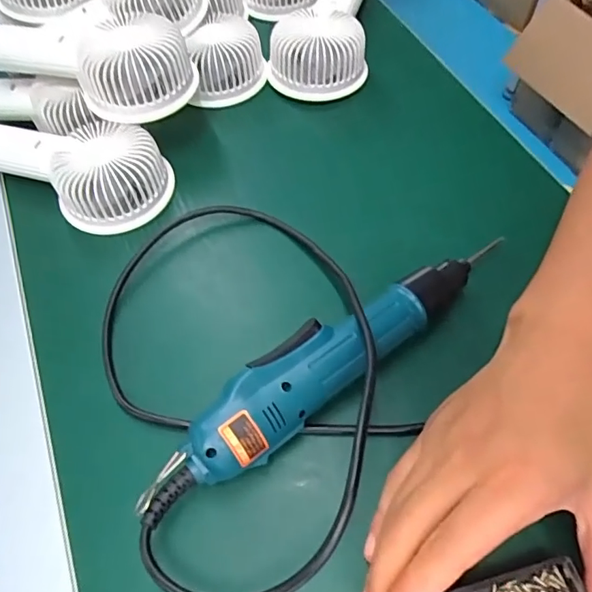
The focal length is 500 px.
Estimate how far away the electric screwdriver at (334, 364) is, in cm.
29.8
